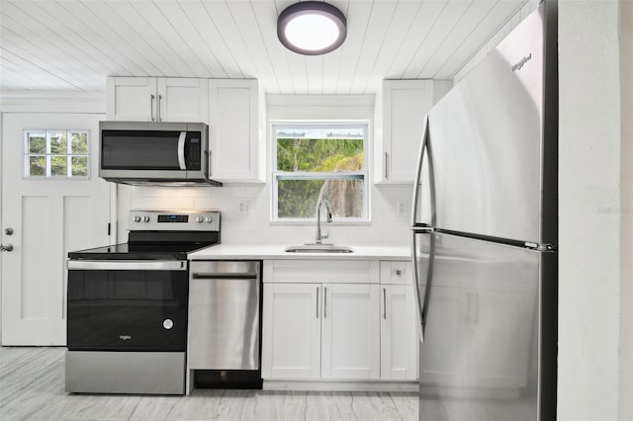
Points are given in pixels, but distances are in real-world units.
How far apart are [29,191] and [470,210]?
11.4 feet

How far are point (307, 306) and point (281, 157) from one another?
1395 mm

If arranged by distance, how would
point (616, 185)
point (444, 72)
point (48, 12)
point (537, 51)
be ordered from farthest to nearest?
point (444, 72) > point (48, 12) > point (537, 51) > point (616, 185)

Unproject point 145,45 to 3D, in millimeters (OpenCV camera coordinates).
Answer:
(-1047, -1011, 2162)

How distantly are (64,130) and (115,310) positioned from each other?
1804 mm

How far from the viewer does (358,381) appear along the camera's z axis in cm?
228

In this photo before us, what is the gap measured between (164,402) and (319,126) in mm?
2339

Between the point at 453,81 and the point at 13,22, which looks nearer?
the point at 13,22

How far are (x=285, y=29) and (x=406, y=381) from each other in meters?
2.23

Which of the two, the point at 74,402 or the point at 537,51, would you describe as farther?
the point at 74,402

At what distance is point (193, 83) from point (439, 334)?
2364 mm

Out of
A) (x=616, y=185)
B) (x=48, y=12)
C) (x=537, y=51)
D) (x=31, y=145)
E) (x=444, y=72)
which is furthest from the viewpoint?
(x=31, y=145)

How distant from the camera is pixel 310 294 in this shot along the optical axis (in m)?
2.28

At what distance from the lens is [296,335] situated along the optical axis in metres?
2.27

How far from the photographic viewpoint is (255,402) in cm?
216

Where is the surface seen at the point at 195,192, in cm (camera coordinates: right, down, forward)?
(-101, -15, 294)

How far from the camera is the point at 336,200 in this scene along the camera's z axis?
3084mm

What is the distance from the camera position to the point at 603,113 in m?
0.51

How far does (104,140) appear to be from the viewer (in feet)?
8.25

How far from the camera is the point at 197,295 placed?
223 centimetres

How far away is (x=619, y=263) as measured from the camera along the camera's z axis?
1.60 feet

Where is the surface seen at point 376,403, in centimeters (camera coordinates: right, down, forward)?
(37, 118, 216)

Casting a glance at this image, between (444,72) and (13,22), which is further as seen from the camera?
(444,72)
